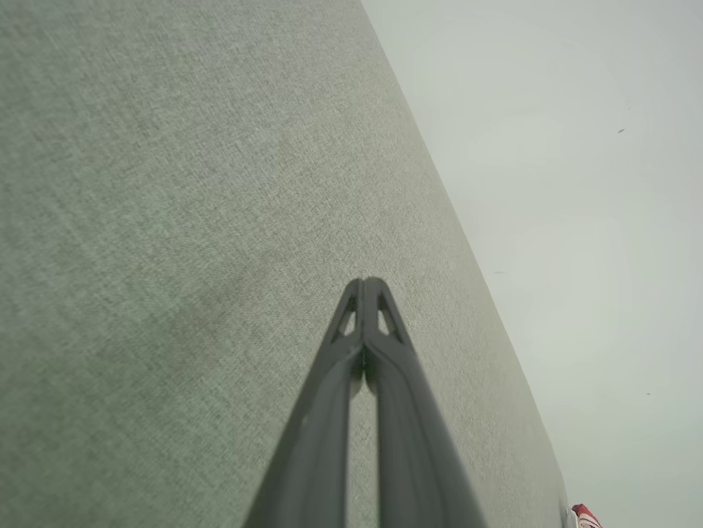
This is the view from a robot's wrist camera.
Prompt: Range to the surface at <171, 172>?
A: 71 mm B: 38 mm C: 242 mm D: 131 mm
Response: D

Prompt: How far back from the lens is the surface at <118, 138>?
A: 69 mm B: 41 mm C: 200 mm D: 117 mm
Response: D

Prompt: How far from the camera would you say the surface at <176, 152> is?
A: 134 mm B: 92 mm
Response: A

Prompt: What is the depth value of the surface at <150, 204>?
A: 61 mm B: 15 mm C: 122 mm D: 30 mm
Response: C

Prompt: Give me the direct distance from the surface at <118, 138> to the surface at <176, 152>.
A: 20 mm B: 10 mm
Response: A

Prompt: Looking at this photo, what's the depth of the surface at <109, 107>?
A: 54 mm B: 254 mm C: 117 mm
Response: C

Prompt: Please compare the surface at <225, 95> and the surface at <157, 183> and say which is nearer to the camera.
A: the surface at <225, 95> B: the surface at <157, 183>
Response: B

